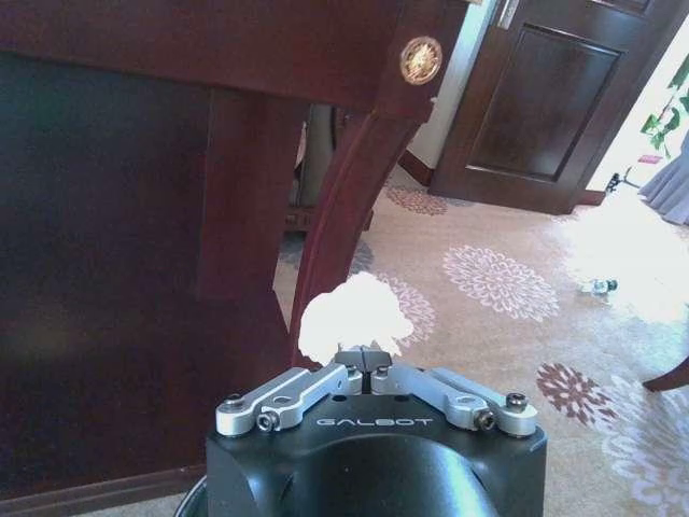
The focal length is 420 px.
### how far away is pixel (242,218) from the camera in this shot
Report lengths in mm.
I'd say 913 millimeters.

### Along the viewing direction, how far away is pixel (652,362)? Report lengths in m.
1.349 meters or so.

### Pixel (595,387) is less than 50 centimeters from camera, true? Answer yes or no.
no

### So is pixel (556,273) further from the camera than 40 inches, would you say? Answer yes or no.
yes

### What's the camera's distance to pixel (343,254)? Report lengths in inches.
I'd say 23.7 inches.

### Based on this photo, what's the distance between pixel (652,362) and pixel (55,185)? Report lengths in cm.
My estimate is 167.4 centimeters.

